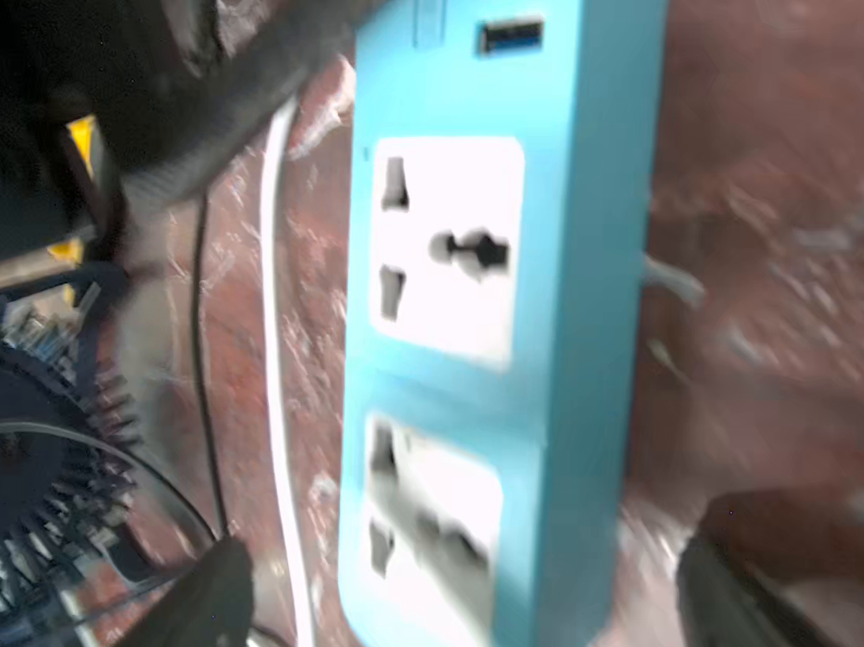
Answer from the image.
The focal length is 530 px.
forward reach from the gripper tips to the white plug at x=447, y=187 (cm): 2.1
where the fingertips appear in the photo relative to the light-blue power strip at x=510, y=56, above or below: below
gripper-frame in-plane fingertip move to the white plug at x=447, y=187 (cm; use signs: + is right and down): -0.3, -5.9
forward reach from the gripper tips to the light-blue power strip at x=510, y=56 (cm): 2.2
